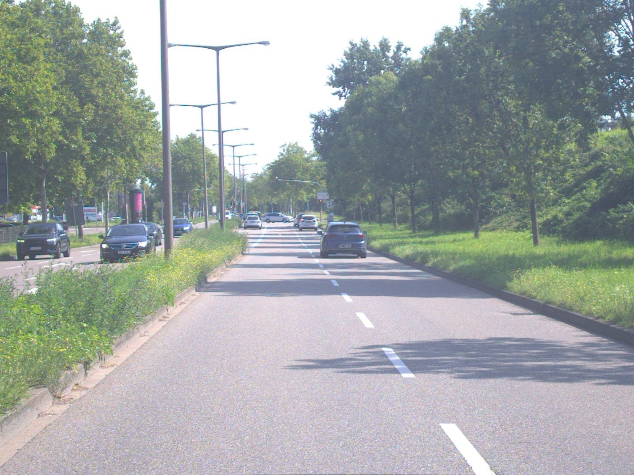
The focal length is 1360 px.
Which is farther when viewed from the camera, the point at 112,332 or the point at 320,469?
the point at 112,332

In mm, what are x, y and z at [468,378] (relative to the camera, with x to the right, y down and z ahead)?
(1480, 1376, 13283)

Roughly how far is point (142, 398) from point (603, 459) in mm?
4461

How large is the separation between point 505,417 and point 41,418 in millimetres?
3582

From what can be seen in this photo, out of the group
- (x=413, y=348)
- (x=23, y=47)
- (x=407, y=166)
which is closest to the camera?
(x=413, y=348)

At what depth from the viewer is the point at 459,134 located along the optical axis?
44692 millimetres

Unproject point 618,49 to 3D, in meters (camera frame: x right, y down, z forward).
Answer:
(6.73, -4.16, 30.13)

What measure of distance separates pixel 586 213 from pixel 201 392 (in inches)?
1598

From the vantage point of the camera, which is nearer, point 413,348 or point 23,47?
point 413,348

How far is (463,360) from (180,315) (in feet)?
24.3

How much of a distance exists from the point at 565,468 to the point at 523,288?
17439 millimetres

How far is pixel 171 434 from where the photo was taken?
9.83 metres

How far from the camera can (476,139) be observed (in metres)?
49.2

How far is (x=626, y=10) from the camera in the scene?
99.5ft

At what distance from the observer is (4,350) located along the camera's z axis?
1182cm

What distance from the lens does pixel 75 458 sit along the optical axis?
877cm

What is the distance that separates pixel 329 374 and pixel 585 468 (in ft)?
17.1

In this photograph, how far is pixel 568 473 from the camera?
830 cm

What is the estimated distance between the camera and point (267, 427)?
1013 cm

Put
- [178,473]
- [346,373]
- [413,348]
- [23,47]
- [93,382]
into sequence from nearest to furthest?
[178,473], [93,382], [346,373], [413,348], [23,47]

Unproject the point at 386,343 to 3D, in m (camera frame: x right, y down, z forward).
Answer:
(0.86, 1.31, 16.85)

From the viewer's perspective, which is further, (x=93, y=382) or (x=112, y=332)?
(x=112, y=332)

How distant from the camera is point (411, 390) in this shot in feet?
40.2
